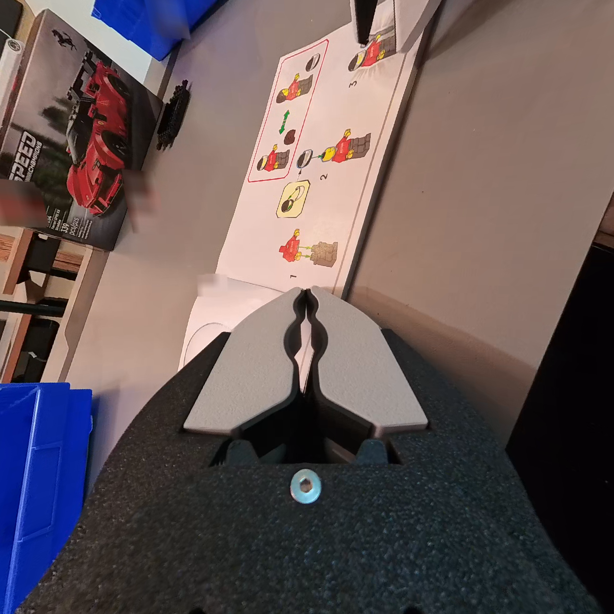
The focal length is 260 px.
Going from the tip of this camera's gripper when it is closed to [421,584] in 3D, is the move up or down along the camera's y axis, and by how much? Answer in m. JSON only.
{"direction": "down", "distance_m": 0.050}

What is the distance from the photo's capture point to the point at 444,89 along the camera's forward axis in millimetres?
127

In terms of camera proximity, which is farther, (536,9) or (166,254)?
(166,254)

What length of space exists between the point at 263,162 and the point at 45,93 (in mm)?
360

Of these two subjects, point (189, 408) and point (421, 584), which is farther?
point (189, 408)

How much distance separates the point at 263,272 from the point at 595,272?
0.519 feet

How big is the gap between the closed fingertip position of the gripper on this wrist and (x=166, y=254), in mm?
225

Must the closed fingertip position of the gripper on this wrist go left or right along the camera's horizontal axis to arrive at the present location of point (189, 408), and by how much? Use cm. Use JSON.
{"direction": "left", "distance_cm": 3.1}

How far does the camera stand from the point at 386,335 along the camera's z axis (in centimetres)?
9.3

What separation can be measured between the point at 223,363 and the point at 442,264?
0.097 metres

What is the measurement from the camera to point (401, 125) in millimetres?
138

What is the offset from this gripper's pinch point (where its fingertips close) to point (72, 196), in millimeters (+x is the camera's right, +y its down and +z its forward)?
(-343, -153, 233)

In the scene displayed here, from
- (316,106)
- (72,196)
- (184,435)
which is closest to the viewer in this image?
(184,435)

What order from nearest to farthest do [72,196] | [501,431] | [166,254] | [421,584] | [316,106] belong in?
[421,584], [501,431], [316,106], [166,254], [72,196]

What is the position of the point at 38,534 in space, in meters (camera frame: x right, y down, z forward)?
(-0.251, 0.213, 0.241)

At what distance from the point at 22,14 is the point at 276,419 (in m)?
0.665

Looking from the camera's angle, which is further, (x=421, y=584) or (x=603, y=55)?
(x=603, y=55)

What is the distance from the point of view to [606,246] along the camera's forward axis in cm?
8.3

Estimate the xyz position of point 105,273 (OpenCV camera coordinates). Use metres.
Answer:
(-0.339, -0.056, 0.433)

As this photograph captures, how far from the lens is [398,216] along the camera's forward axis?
5.07 inches

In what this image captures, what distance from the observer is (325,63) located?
0.185 metres

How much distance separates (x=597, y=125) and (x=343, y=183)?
0.334ft

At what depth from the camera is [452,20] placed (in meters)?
0.132

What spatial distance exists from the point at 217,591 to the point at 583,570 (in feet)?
0.332

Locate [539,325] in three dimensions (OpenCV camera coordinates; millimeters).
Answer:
(80, 6, 88)

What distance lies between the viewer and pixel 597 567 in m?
0.071

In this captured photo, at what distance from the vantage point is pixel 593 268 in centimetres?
8.3
